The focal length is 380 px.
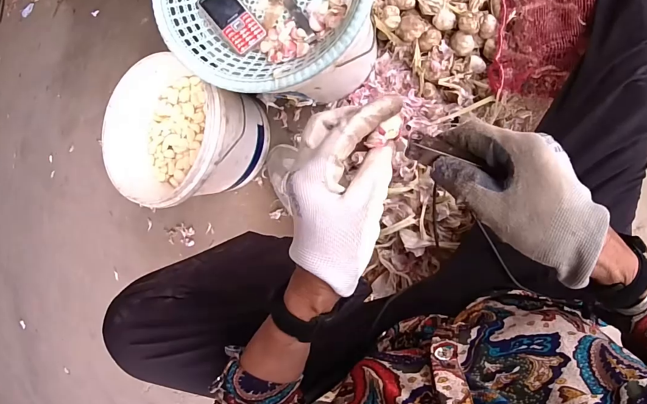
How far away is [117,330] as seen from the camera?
383 millimetres

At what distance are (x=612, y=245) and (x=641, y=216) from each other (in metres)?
0.589

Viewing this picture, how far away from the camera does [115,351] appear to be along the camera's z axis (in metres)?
0.382

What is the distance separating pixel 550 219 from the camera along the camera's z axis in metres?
0.209

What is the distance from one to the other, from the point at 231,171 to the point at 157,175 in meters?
0.172

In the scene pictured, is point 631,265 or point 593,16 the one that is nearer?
point 631,265

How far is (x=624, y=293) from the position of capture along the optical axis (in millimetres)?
206

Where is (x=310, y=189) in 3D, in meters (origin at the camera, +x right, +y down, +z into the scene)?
(-0.009, -0.009, 0.265)

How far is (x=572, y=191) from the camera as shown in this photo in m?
0.212

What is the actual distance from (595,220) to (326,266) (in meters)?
0.196

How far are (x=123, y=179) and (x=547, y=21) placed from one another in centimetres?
84.9

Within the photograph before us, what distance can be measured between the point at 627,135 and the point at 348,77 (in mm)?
495

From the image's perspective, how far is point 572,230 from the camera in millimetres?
204

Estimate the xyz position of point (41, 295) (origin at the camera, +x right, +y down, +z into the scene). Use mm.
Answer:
(-1077, 321, 1076)

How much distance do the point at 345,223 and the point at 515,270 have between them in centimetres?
26.5

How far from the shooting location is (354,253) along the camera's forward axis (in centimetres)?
27.2

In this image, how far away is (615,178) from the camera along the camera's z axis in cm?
38.0

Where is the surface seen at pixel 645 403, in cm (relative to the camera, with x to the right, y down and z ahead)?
(19.9, 12.8, 14.3)

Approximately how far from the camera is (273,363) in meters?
0.317
